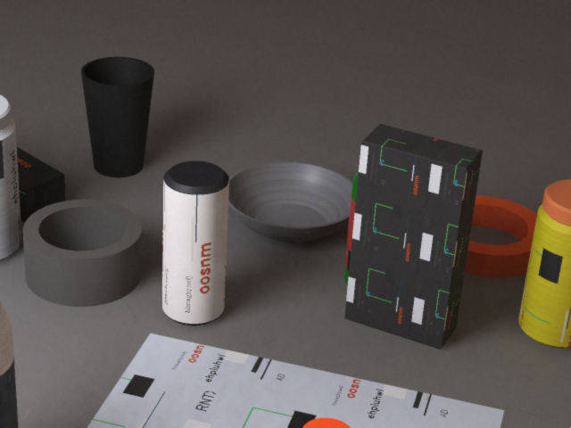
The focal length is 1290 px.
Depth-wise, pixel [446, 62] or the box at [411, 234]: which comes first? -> I'd say the box at [411, 234].
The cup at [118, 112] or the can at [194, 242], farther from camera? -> The cup lies farther out.
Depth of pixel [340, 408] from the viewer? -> About 1003 millimeters from the camera.
